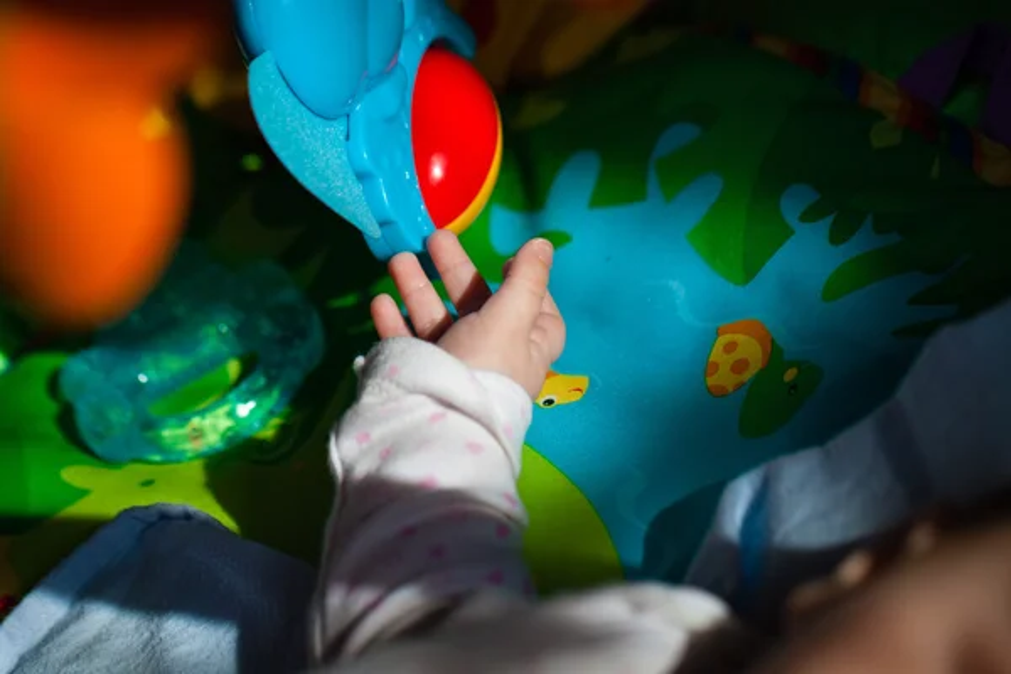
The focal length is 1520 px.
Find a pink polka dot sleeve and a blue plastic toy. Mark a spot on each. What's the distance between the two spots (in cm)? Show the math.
Pink polka dot sleeve: at (418, 497), depth ≈ 45.1 cm
Blue plastic toy: at (191, 353), depth ≈ 60.6 cm
Difference in the image plane ≈ 10.8 cm
Depth difference = 60.6 - 45.1 = 15.5 cm
Straight-line distance = sqrt(difference in the image plane^2 + depth difference^2) = sqrt(10.8^2 + 15.5^2) = 18.9 cm
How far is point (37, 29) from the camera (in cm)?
49.7
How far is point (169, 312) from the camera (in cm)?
62.0
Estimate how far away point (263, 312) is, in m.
0.61
